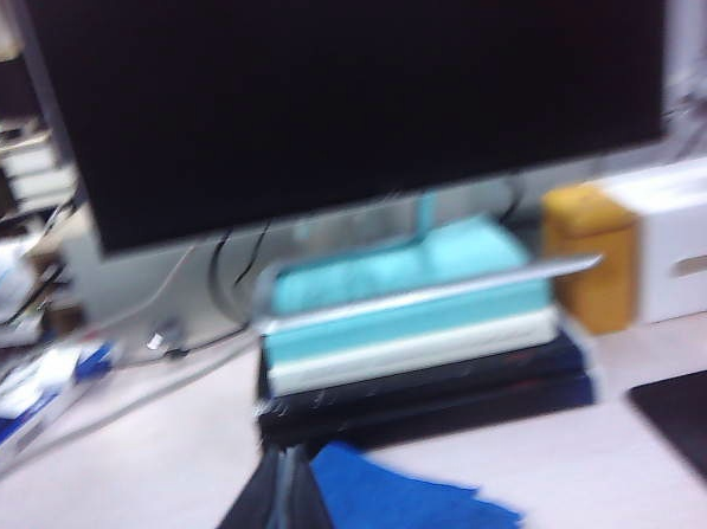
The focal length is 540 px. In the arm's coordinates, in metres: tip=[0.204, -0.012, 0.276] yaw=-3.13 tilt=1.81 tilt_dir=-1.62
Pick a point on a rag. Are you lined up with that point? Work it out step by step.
Rag: pixel (405, 496)
Going straight down, the gripper lands: below the picture
Gap right in the picture ≈ 0.008 m
Gap up in the picture ≈ 0.243 m
Picture right, in the arm's axes = (cos(yaw), sin(yaw)) = (cos(-3.13), sin(-3.13)) = (-1.000, -0.012)
Picture up, in the arm's axes = (-sin(yaw), cos(yaw)) = (0.012, -1.000)
Move = gap right * picture right + gap up * picture up = 0.008 * (-1.000, -0.012) + 0.243 * (0.012, -1.000) = (-0.005, -0.243) m
Target = tip + move = (0.204, -0.012) + (-0.005, -0.243) = (0.199, -0.255) m
Distance to move = sqrt((-0.005)^2 + (-0.243)^2) = 0.243 m
Lined up (within 0.02 m)? 0.243 >= 0.02, so no
